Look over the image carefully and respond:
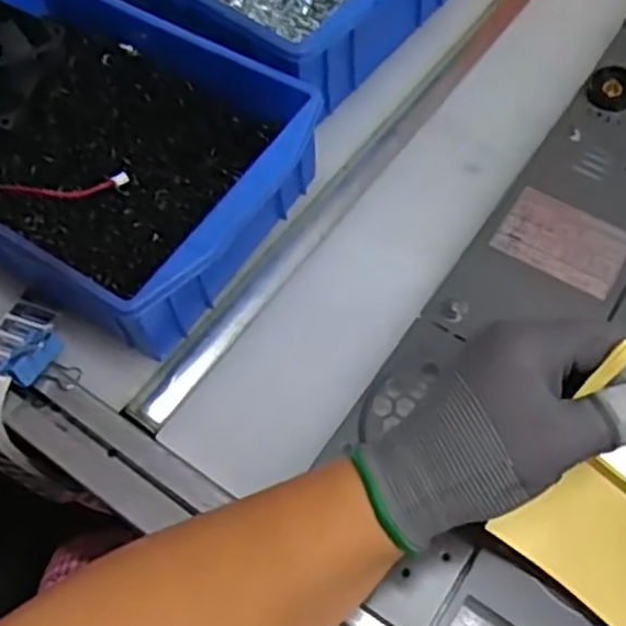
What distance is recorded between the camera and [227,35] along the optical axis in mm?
480

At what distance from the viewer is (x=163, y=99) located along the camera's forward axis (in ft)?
1.632

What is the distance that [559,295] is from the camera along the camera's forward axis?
0.443 meters

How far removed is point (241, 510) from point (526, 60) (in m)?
0.372

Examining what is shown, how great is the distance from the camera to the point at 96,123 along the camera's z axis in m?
0.487

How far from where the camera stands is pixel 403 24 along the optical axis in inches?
21.22

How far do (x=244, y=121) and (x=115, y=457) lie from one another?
0.215 m

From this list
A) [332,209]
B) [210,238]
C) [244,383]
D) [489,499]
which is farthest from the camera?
[332,209]

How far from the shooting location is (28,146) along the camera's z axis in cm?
47.2

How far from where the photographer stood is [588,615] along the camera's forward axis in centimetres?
35.3

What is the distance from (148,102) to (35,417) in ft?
0.672

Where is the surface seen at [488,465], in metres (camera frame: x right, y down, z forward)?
(0.073, 0.063, 0.318)

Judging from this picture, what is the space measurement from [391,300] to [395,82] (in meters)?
0.186

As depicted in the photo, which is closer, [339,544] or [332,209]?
[339,544]

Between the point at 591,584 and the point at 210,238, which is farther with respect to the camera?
the point at 210,238

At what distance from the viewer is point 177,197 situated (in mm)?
468

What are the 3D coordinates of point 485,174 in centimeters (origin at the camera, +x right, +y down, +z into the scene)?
(11.4, -9.2, 49.8)

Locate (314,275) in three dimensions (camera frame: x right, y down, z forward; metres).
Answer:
(0.002, -0.024, 0.485)

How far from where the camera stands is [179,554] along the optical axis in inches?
13.40

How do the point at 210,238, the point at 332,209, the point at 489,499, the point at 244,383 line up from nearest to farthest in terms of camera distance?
the point at 489,499 → the point at 210,238 → the point at 244,383 → the point at 332,209

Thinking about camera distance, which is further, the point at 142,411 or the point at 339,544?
the point at 142,411

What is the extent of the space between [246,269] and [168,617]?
22.6 cm

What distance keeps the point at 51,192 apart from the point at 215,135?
0.104 metres
